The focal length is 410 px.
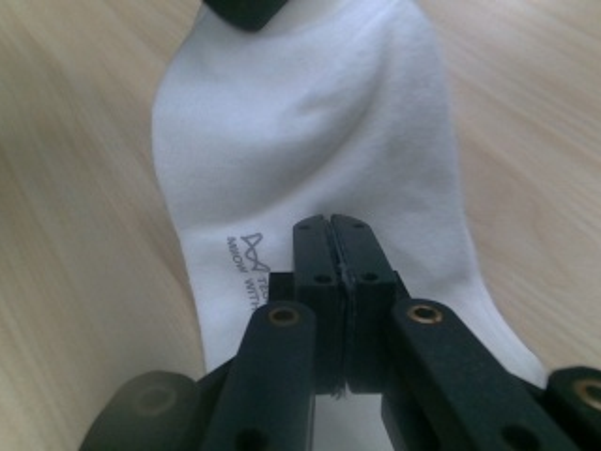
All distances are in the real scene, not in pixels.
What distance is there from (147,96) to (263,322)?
0.508 ft

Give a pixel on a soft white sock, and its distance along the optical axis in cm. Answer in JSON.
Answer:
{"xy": [308, 141], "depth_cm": 12.0}

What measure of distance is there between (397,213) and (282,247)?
32mm

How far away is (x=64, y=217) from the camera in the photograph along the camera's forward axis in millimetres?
147

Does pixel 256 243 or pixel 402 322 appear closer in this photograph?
pixel 402 322

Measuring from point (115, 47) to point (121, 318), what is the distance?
0.150m

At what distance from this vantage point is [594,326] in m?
0.125

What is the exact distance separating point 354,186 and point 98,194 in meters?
0.101

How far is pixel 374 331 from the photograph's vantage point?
0.074 m

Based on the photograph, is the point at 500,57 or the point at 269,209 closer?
the point at 269,209

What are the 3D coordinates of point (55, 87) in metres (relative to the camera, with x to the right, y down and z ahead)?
(-0.116, -0.065, 0.189)

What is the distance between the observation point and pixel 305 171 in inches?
4.63

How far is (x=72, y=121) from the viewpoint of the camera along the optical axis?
176 mm

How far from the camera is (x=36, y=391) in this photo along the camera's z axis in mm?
114

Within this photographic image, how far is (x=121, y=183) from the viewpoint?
0.512ft

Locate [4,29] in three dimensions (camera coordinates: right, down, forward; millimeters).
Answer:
(-164, -109, 220)

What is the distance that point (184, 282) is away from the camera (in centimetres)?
13.3

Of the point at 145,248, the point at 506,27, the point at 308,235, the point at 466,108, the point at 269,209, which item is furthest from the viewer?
the point at 506,27
